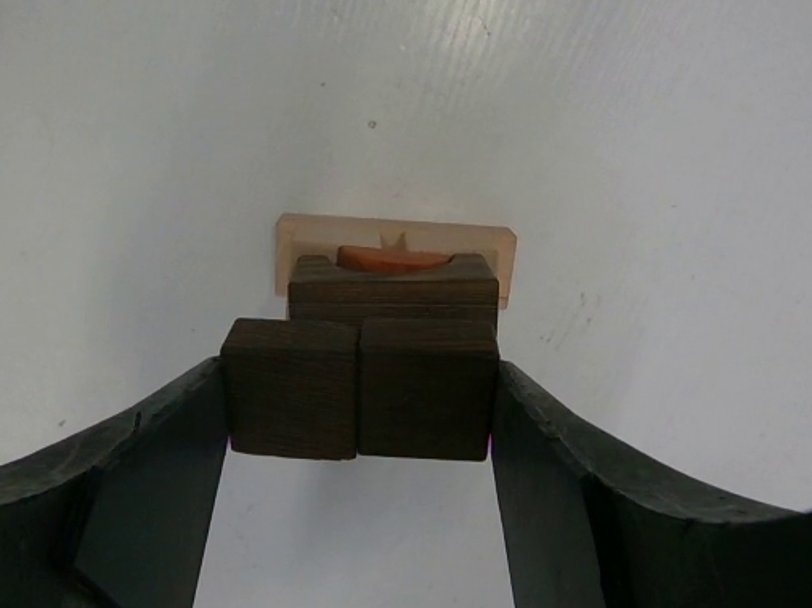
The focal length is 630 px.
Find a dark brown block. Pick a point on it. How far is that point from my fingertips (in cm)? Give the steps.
Where the fingertips would meet: at (359, 373), depth ~ 14.9 cm
Dark brown block: at (292, 371), depth ~ 13.8 cm
Ahead = object depth - fingertip depth = 13.8 - 14.9 = -1.1 cm
Right of the fingertips ~ -1.4 cm
Down from the fingertips ~ -0.2 cm
Total distance = sqrt(ahead**2 + right**2 + down**2) = sqrt((-1.1)**2 + (-1.4)**2 + (-0.2)**2) = 1.8 cm
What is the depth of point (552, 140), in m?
0.238
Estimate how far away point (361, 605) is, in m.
0.309
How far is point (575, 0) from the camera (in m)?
0.222
